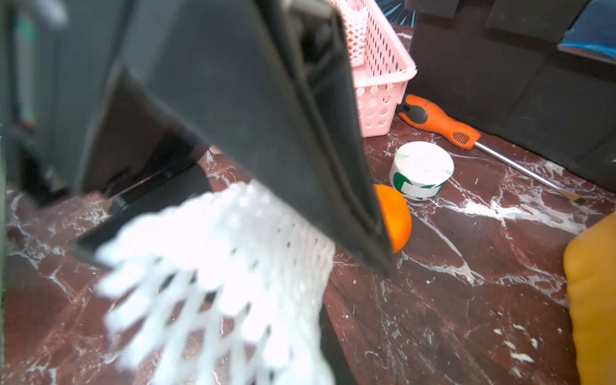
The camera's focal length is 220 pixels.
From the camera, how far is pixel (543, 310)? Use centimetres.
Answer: 16.2 centimetres.
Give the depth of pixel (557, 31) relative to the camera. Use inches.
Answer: 6.5 inches.
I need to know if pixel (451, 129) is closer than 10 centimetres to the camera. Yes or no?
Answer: No.
